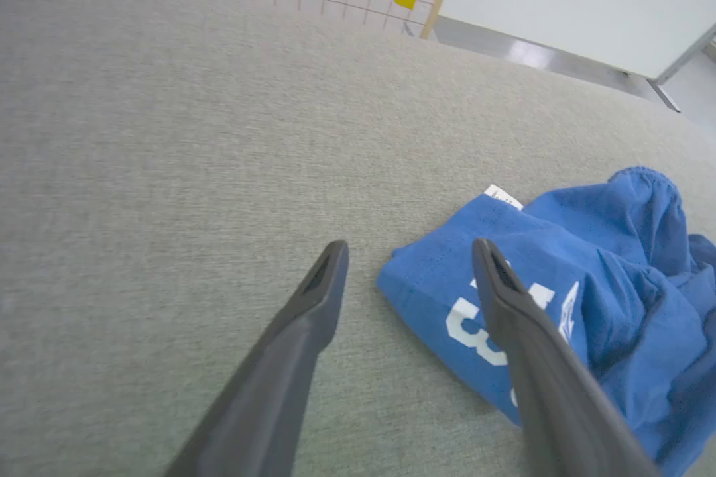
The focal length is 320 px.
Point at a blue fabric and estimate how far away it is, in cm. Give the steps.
Position in the image: (680, 338)
Edge pixels: (490, 197), (705, 442)
Span in the image = √((705 - 490)² + (442 - 197)²) = 326 px
Physical span ≈ 15.7 cm
Depth = focal length × physical span / span in the image = 320 × 15.7 / 326 = 15.4 cm
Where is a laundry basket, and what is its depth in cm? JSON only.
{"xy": [415, 25], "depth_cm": 76.7}
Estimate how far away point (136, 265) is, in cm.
12.5
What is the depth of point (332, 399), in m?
0.128
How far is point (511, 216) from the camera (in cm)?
16.9
